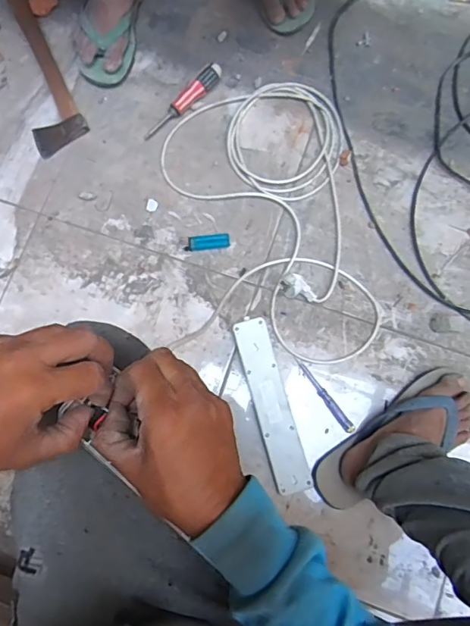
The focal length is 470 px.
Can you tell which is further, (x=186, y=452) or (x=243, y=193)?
(x=243, y=193)

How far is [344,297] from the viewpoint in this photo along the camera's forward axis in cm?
77.5

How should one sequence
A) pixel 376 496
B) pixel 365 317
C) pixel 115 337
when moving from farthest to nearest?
pixel 365 317 > pixel 376 496 > pixel 115 337

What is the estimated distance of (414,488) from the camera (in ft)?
1.79

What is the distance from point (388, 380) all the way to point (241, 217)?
36.0 cm

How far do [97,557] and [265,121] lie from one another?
72.7cm

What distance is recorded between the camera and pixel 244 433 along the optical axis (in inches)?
28.64

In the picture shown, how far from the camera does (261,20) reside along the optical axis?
2.869ft

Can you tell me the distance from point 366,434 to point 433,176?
454 mm

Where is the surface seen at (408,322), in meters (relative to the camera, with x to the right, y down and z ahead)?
(0.281, 0.015, 0.762)

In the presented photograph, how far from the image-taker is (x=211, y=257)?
0.79 metres

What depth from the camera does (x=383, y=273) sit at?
78.1 centimetres

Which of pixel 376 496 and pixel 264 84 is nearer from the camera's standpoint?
pixel 376 496

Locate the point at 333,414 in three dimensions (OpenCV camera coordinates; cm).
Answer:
(15.3, 15.6, 72.9)

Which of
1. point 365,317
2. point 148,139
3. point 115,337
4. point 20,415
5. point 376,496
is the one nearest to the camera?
point 20,415

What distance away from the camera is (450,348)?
75.7 cm

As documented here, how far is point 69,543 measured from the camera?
15.48 inches

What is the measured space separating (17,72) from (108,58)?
18.3cm

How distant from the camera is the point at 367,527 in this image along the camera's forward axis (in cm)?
69.7

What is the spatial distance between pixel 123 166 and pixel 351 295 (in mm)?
454

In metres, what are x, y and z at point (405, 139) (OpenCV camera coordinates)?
(0.302, -0.306, 0.833)
